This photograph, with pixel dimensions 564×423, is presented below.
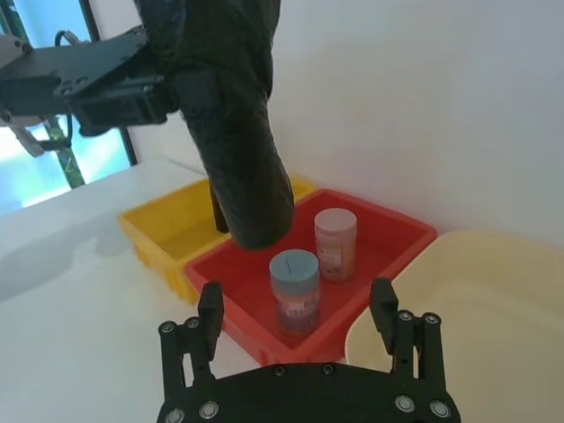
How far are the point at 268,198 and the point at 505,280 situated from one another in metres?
0.315

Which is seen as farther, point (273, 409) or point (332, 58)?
point (332, 58)

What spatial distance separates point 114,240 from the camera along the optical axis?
568 millimetres

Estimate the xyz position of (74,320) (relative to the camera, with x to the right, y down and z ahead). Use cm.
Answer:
(-25.6, 13.5, 43.2)

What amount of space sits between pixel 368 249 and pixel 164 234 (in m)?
0.313

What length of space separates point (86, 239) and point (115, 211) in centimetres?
8.7

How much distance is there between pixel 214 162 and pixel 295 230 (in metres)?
0.304

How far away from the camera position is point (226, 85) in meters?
0.173

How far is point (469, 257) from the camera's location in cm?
39.8

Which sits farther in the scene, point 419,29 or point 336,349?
point 419,29

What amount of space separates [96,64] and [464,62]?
322mm

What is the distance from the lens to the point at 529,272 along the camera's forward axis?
363 mm

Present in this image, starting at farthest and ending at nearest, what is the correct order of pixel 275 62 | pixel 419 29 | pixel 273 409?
pixel 275 62 > pixel 419 29 > pixel 273 409

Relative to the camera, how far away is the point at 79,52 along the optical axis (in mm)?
212

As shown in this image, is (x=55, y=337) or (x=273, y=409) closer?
(x=273, y=409)

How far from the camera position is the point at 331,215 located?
43.0 centimetres

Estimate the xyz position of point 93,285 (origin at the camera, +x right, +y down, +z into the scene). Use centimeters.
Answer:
(-26.0, 10.2, 48.3)

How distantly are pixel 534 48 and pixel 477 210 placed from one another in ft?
0.539

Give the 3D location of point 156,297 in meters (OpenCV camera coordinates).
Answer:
(-0.161, 0.111, 0.454)

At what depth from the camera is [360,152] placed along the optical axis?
473mm

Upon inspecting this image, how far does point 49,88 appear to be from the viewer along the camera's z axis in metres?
0.199

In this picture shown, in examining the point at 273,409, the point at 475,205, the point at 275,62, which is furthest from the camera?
the point at 275,62

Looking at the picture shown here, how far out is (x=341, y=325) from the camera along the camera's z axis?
0.303 metres
